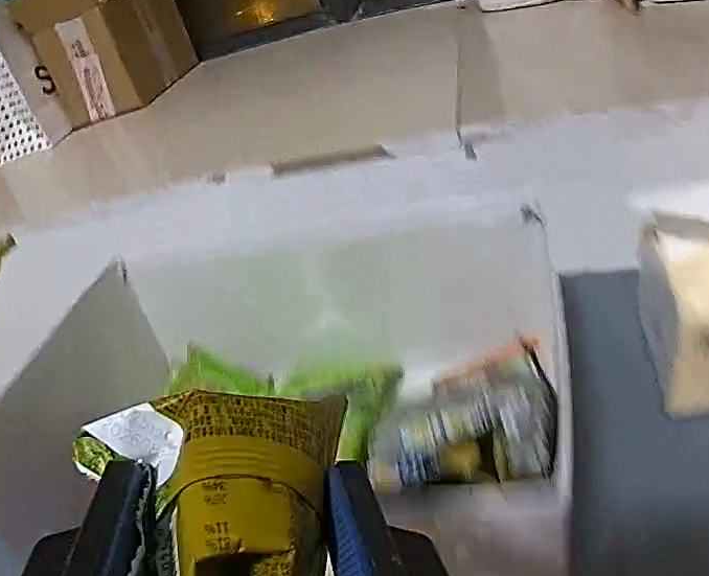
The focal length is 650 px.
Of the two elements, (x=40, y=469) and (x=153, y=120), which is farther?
(x=153, y=120)

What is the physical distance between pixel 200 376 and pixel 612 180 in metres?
0.315

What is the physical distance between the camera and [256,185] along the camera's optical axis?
1.581ft

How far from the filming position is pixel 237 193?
48.8 cm

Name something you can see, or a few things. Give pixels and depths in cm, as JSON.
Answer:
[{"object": "creased olive foil packet", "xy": [239, 512], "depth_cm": 9.7}, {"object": "white bin", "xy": [344, 261], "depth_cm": 39.4}]

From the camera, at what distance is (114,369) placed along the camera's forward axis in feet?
1.356

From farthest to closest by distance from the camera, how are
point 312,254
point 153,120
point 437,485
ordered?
point 153,120 > point 312,254 > point 437,485

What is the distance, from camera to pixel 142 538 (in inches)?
3.86

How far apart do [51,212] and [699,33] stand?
2.054ft

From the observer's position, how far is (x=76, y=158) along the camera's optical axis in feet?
2.265

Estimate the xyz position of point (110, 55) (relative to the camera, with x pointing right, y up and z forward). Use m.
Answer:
(-0.313, 0.314, 0.773)

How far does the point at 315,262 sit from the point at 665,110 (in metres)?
0.262

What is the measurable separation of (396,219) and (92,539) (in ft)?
1.024

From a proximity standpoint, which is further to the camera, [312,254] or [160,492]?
[312,254]

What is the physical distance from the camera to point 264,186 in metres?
0.482

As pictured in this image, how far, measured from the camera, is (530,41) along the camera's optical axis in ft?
1.925

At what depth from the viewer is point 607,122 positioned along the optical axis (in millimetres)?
405

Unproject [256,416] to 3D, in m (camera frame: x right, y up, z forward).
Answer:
(-0.018, -0.024, 0.118)
